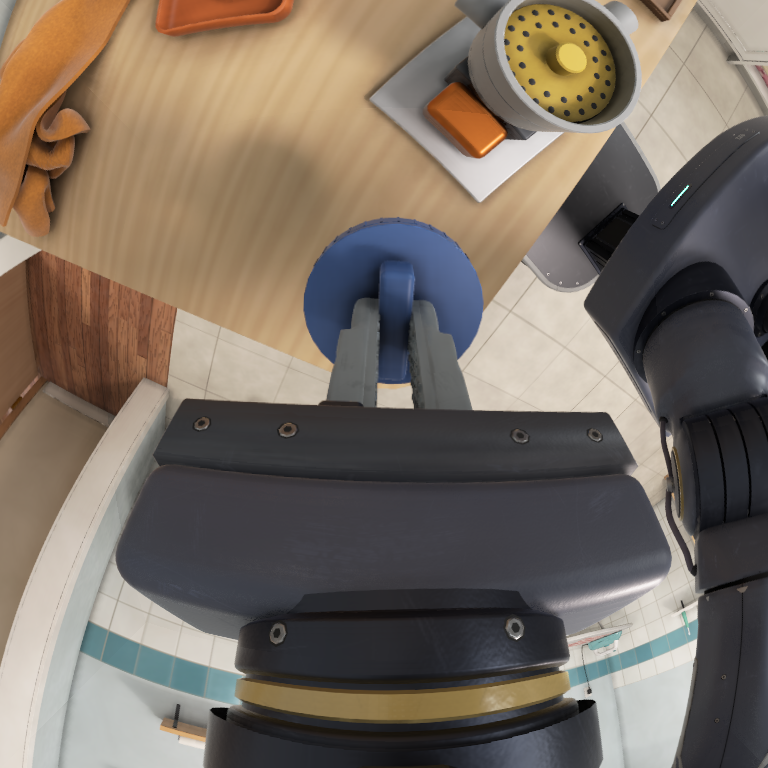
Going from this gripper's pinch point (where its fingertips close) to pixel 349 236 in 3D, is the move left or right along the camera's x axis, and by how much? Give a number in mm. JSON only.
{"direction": "left", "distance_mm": 19}

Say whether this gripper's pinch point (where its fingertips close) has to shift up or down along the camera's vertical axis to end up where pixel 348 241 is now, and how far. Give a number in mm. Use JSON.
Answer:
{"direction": "up", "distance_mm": 30}

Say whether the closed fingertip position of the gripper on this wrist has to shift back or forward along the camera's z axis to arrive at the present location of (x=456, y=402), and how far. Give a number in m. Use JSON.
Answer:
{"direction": "back", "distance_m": 0.061}

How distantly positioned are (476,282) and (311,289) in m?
0.076

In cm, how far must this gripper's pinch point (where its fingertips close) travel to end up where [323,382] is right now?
125.5

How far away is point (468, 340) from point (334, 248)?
7.9 cm

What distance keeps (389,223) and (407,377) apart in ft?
0.267

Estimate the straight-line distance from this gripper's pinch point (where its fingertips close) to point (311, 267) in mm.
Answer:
139

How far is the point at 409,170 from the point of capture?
219 millimetres

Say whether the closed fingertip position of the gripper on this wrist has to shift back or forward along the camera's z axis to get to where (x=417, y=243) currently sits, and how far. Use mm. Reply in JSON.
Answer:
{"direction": "back", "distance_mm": 19}

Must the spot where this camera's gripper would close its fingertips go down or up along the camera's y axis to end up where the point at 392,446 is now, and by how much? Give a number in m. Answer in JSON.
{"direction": "down", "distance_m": 0.043}

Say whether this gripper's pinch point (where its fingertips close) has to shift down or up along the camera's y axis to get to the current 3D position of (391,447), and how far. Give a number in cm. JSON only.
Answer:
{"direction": "down", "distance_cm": 4.3}

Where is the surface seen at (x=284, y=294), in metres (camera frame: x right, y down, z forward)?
(-0.084, -0.075, 0.282)

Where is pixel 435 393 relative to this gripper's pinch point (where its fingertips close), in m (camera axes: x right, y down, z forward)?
(0.011, 0.033, -0.058)

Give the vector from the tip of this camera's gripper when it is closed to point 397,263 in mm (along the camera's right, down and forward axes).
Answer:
(1, -20, -19)

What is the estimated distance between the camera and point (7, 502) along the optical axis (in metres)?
0.885

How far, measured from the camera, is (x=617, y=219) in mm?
691

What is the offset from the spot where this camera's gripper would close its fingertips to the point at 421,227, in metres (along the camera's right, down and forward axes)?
(0.011, -0.035, -0.023)

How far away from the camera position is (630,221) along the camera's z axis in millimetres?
649

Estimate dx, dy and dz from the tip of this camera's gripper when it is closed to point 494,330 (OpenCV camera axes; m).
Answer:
(0.399, -0.165, 1.073)
